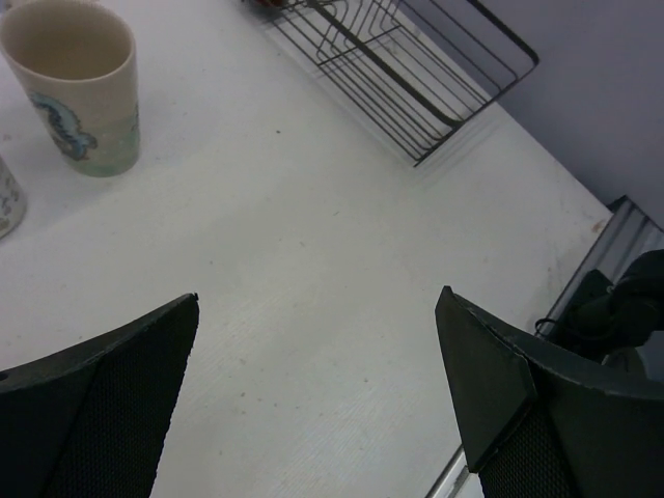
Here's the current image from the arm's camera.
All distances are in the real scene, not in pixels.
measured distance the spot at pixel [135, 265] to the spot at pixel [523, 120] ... 680 mm
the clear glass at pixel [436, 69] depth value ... Not in the image
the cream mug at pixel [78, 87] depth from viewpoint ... 306 mm
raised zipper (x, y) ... Raised zipper not found
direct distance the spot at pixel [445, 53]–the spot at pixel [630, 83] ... 286 mm
